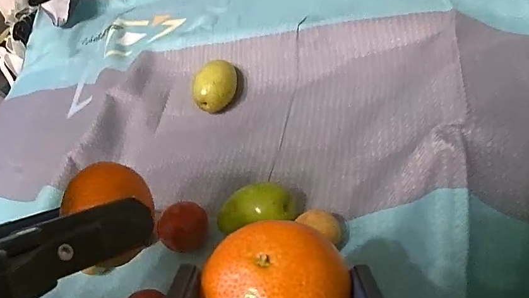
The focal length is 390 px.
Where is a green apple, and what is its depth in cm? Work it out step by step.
Position in the image: (255, 205)
Edge pixels: (217, 214), (295, 196)
Span in pixels = √((295 - 217)² + (214 - 196)²) = 80 px
True span ≈ 4.6 cm
Depth = focal length · true span / span in pixels = 390 · 4.6 / 80 = 22.4 cm
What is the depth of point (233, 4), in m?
0.43
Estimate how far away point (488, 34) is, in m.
0.24
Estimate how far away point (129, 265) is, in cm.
24.2
